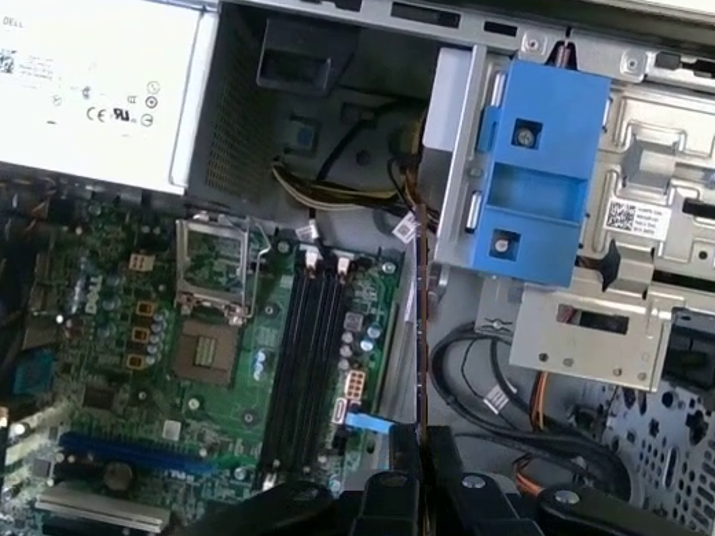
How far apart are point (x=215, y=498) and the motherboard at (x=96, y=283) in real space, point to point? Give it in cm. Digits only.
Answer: 16.8
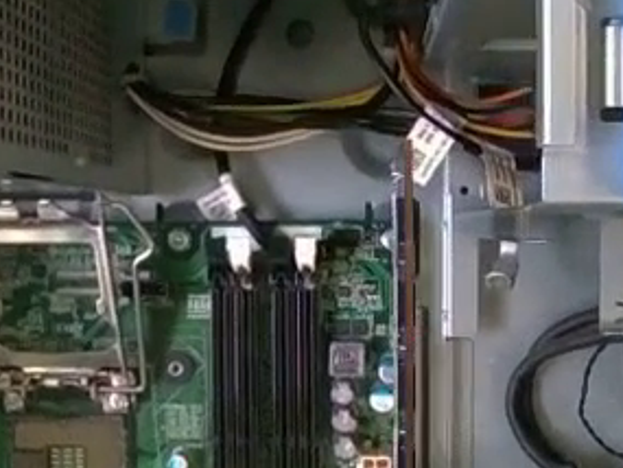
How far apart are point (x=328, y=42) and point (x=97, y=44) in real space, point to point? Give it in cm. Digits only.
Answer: 8.4
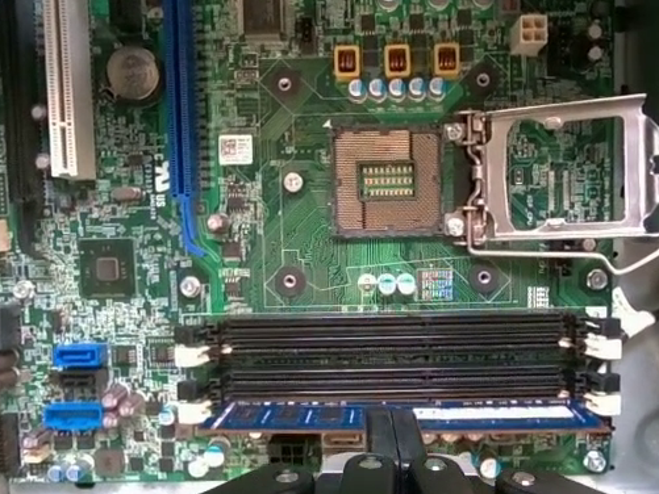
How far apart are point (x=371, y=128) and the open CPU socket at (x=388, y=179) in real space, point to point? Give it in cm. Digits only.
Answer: 2.0
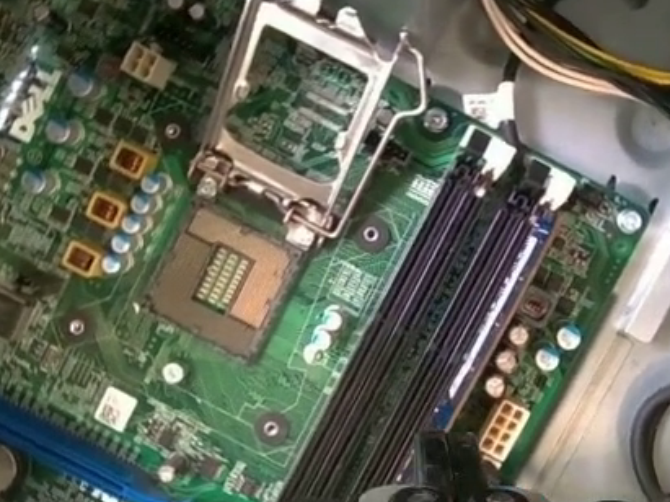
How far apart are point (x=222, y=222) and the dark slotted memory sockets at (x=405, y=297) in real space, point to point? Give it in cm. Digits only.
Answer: 6.5
